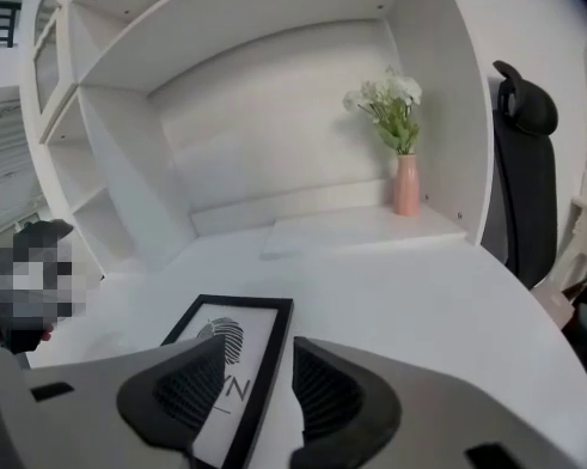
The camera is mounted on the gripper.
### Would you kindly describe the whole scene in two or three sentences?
The view is a wide-angle look across a white desk with built-in shelves, with two dark ridged gripper fingers in the foreground. A black-framed print lies on the desk, and a pink vase with white flowers and green leaves stands on a raised ledge towards the back. A black chair with a headrest is on the right, and a pixelated area covers part of the left edge.

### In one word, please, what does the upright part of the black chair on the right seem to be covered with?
Mesh

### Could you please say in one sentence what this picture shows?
A gripper is held over a white desk with shelving, where a black-framed print lies flat and a pink vase of white flowers stands on a low ledge.

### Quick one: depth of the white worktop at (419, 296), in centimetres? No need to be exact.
Around 20cm

